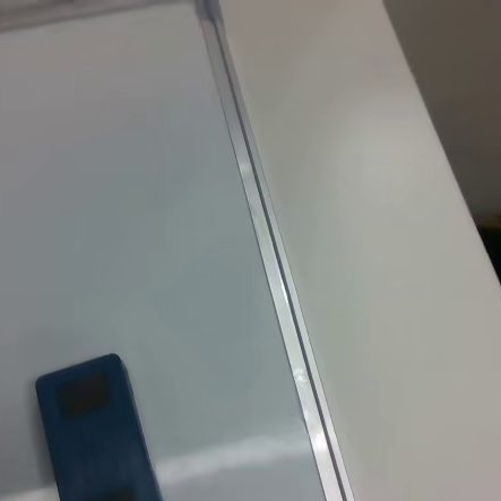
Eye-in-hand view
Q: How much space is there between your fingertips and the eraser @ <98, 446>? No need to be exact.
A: Distance is 0.31 m.
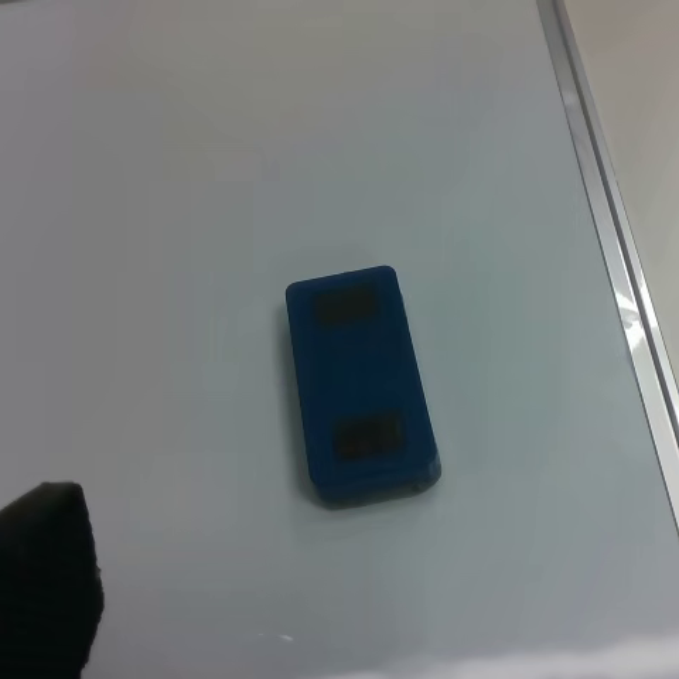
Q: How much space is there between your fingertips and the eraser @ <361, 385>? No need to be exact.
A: Distance is 0.27 m.
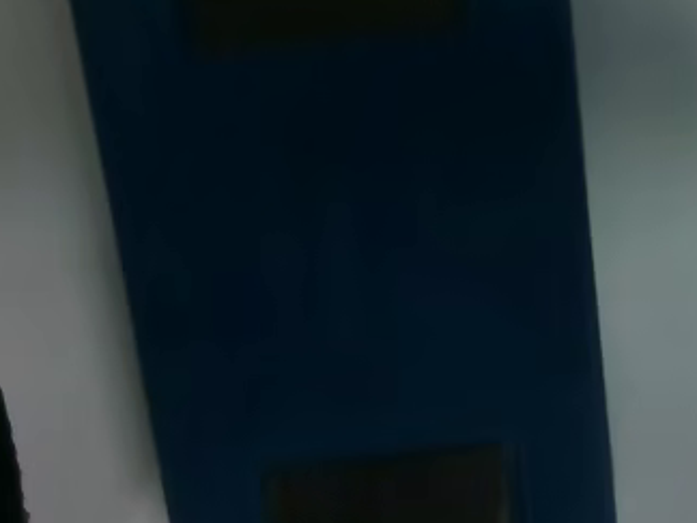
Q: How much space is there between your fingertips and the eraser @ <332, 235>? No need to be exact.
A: Distance is 0.05 m.
